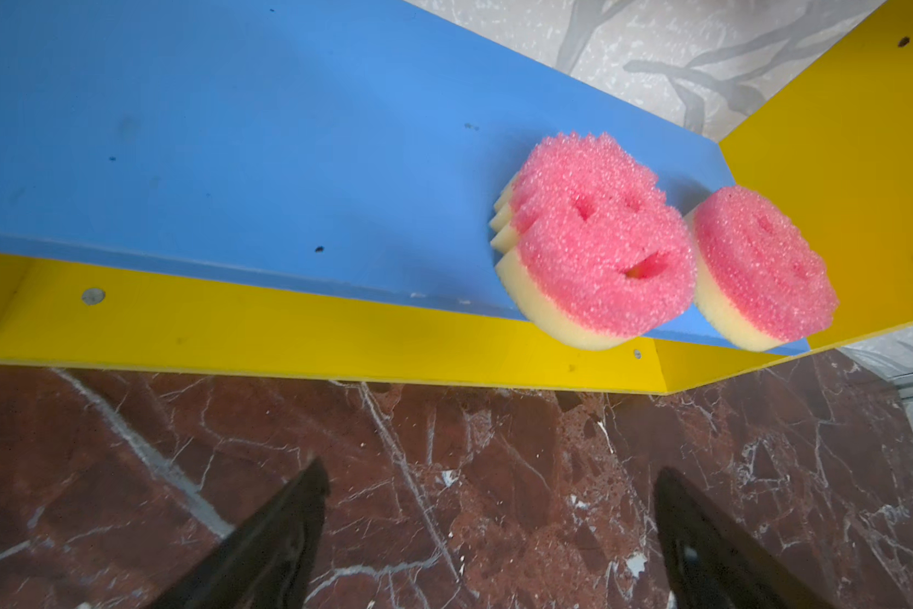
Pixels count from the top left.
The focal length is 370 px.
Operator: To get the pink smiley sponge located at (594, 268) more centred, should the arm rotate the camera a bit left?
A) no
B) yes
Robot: A
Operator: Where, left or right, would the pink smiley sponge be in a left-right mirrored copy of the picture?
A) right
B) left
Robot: B
